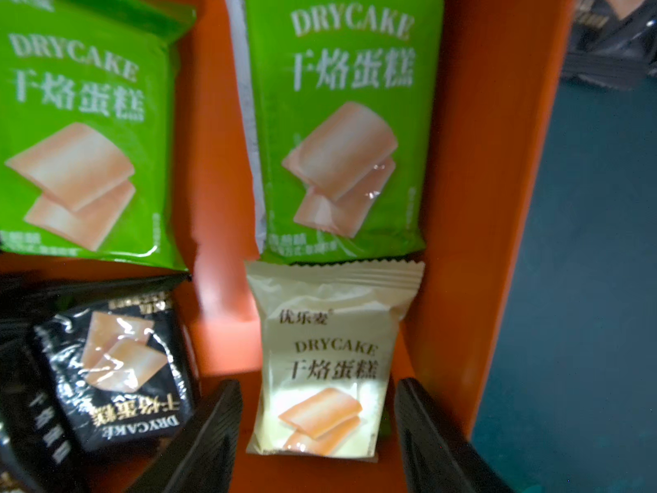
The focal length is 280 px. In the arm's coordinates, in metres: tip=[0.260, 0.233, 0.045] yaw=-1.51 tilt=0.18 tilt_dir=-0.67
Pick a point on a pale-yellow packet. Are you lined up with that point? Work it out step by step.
Pale-yellow packet: at (325, 362)
Where the gripper would land: (321, 395)
Gap right in the image ≈ 0.002 m
Gap up in the image ≈ 0.013 m
Image right, in the arm's axes = (cos(yaw), sin(yaw)) = (cos(-1.51), sin(-1.51)) = (0.061, -0.998)
Image up, in the arm's axes = (-sin(yaw), cos(yaw)) = (0.998, 0.061)
Move = gap right * image right + gap up * image up = 0.002 * (0.061, -0.998) + 0.013 * (0.998, 0.061) = (0.013, -0.001) m
Target = tip + move = (0.260, 0.233) + (0.013, -0.001) = (0.273, 0.232) m
Distance to move = sqrt(0.013^2 + (-0.001)^2) = 0.013 m
Lined up (within 0.02 m)? 0.013 < 0.02, so yes
